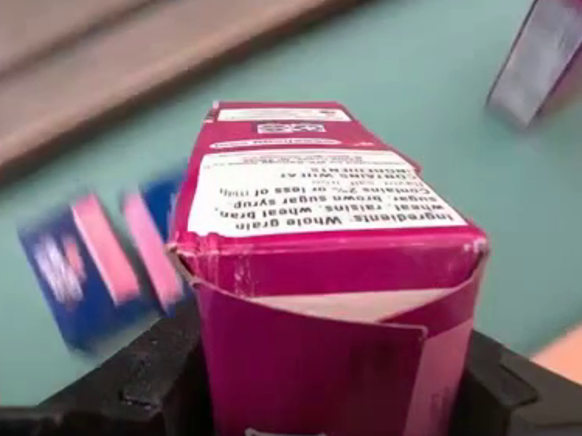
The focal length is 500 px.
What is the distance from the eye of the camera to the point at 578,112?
0.420 m

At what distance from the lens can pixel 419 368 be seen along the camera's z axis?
0.062 meters

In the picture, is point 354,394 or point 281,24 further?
point 281,24

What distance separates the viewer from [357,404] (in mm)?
63

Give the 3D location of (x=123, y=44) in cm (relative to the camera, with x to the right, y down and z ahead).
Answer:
(-48.3, -50.1, 141.1)

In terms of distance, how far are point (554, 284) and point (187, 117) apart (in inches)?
12.42

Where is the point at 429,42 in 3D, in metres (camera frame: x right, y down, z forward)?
(0.122, -0.156, 0.455)

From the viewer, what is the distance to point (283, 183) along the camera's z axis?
76mm

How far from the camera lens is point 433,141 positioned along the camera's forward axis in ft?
1.363

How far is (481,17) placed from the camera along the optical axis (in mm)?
465

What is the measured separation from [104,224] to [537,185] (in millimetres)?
317

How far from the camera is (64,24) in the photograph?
1.450 meters

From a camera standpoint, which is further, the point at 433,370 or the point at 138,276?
the point at 138,276

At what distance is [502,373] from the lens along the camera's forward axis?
68 mm

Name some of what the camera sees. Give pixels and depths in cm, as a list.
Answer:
- pink glossy cardboard box [326, 269]: 5.9 cm

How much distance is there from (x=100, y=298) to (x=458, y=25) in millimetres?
393

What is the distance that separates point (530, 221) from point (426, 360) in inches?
14.12

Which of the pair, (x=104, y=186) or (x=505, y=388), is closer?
(x=505, y=388)
